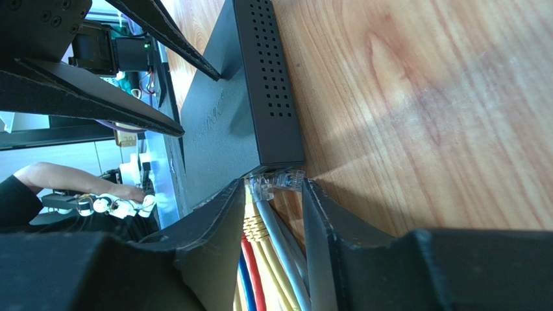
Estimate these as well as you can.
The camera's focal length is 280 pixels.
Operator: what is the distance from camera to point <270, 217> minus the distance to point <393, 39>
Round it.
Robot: 7 centimeters, approximately.
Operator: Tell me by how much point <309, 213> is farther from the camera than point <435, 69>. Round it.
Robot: Just about 2 centimeters.
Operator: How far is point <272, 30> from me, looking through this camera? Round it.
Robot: It's roughly 16 centimeters from the lens.
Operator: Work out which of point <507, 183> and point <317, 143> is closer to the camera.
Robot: Closer: point <507, 183>
